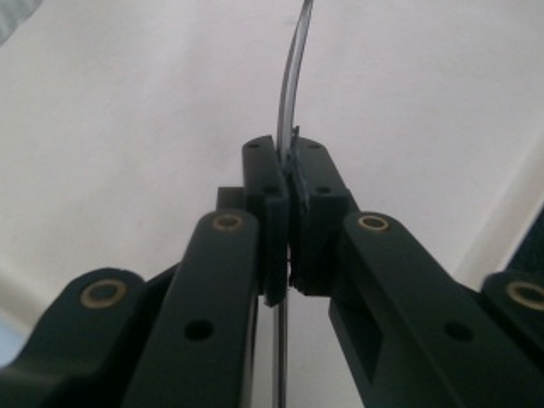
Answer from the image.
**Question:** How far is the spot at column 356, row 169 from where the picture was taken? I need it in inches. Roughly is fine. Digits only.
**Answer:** 6

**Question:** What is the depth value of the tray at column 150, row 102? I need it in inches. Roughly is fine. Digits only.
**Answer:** 6

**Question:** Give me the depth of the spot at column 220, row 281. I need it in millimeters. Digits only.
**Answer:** 63

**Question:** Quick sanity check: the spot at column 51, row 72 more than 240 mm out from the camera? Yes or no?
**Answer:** No

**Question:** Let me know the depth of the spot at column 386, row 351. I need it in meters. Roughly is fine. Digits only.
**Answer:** 0.06

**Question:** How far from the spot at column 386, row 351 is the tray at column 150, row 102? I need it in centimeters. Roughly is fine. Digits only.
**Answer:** 12

